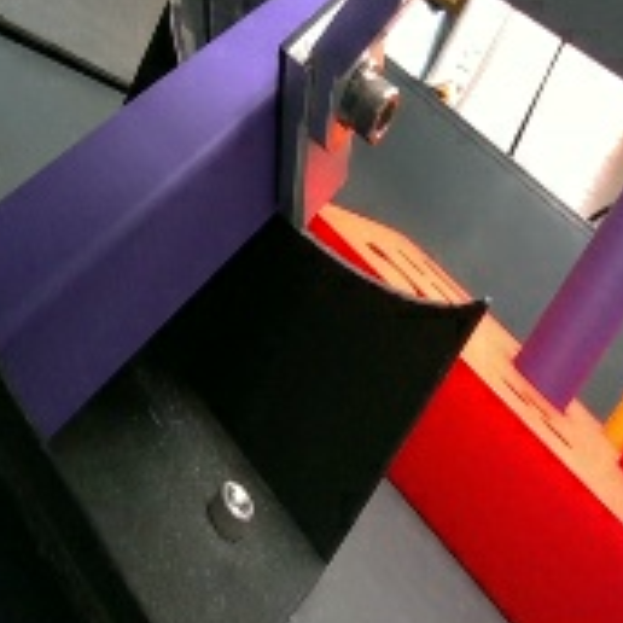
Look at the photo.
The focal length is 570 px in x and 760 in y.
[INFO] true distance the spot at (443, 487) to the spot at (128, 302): 166 millimetres
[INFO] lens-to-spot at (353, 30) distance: 111 millimetres
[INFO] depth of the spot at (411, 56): 2343 millimetres
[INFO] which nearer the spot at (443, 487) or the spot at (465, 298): the spot at (443, 487)
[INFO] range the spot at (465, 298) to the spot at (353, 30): 325 millimetres
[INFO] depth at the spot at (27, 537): 98 millimetres
